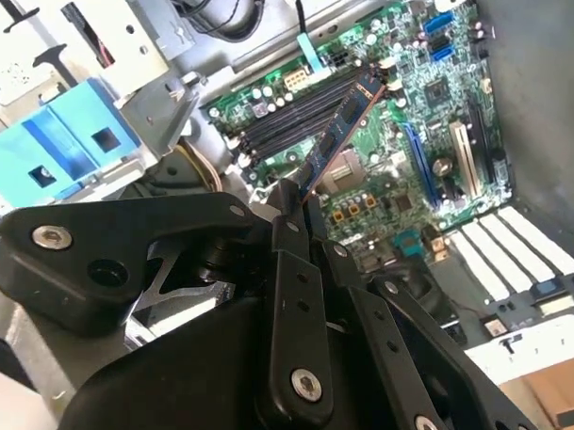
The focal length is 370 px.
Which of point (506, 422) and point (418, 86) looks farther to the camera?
point (418, 86)

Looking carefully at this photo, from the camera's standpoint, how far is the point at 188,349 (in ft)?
0.22

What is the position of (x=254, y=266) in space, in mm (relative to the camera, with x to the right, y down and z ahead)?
(-10, 15, 110)

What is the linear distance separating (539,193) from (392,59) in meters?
0.20

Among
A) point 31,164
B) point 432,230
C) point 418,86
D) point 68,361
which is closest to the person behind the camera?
point 68,361

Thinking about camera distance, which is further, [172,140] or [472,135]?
[472,135]

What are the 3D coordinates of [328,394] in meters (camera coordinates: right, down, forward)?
(0.007, 0.031, 0.064)

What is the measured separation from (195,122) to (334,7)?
0.16m

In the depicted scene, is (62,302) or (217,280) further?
(217,280)

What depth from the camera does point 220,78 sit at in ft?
1.07

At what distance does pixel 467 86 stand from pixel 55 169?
13.38 inches

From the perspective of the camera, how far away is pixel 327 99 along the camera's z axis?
13.11 inches

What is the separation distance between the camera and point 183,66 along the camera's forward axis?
1.078 feet

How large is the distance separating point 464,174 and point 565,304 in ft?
0.48

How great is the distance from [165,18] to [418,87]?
0.732 ft

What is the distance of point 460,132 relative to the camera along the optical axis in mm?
353

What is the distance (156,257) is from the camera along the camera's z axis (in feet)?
0.29

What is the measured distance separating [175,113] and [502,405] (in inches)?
9.96

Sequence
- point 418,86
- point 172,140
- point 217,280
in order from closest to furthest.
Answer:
point 217,280 < point 172,140 < point 418,86

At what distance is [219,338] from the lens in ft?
0.24

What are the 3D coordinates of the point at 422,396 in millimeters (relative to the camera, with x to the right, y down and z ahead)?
(26, 35, 71)

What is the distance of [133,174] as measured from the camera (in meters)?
0.20

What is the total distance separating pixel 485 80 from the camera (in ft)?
1.11
